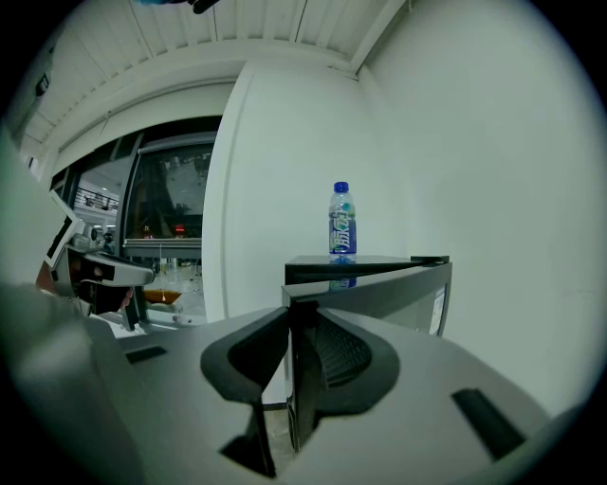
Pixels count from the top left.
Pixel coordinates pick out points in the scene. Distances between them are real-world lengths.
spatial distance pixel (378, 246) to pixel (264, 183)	70 cm
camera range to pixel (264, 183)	65 cm
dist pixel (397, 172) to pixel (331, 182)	42 cm
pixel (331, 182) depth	72 cm
